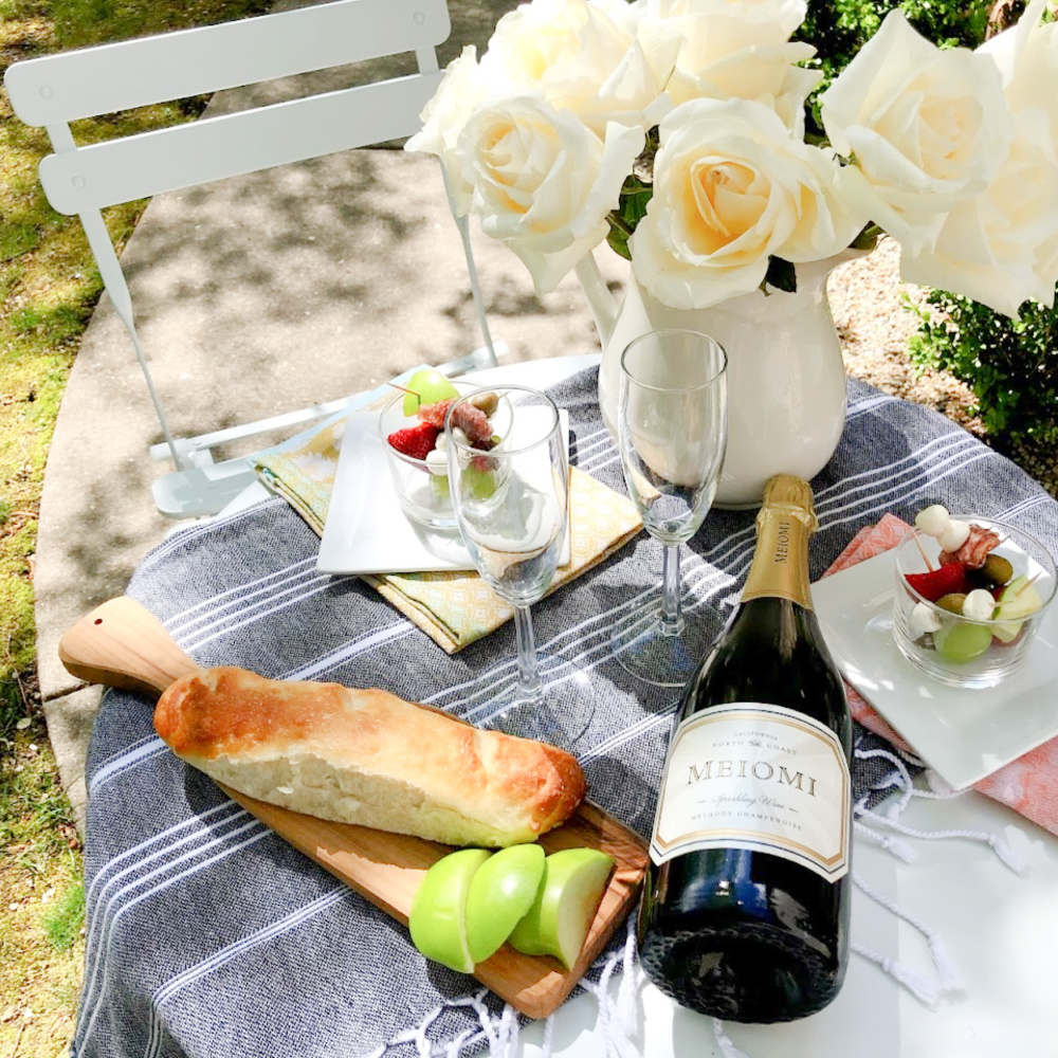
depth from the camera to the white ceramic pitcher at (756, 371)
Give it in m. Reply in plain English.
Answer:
The distance from the camera to the white ceramic pitcher at (756, 371) is 0.960 meters.
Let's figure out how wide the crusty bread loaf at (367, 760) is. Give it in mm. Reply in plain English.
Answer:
To grasp the crusty bread loaf at (367, 760), the gripper must open about 70 millimeters.
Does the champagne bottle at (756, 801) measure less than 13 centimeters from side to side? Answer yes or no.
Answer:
yes
